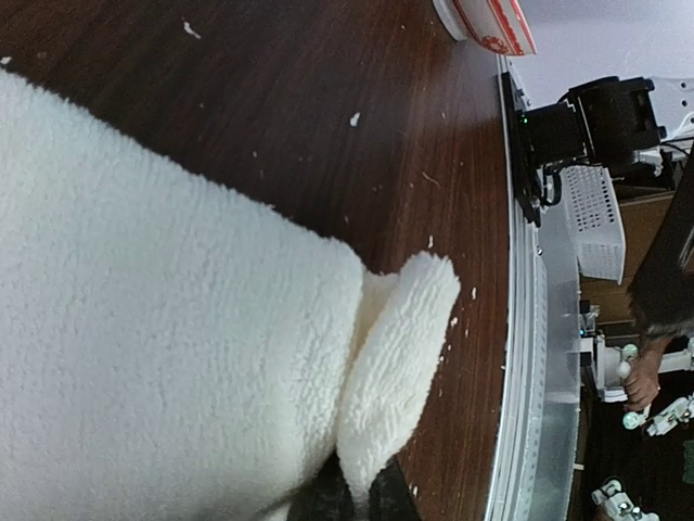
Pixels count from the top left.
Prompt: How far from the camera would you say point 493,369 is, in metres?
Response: About 0.211 metres

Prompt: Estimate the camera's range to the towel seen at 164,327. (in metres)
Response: About 0.063 metres

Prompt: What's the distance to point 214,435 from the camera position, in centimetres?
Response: About 6.5 centimetres

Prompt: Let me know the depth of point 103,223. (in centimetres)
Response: About 5.6 centimetres

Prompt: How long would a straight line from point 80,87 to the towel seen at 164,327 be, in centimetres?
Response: About 5.4 centimetres

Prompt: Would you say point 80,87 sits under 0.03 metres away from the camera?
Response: No

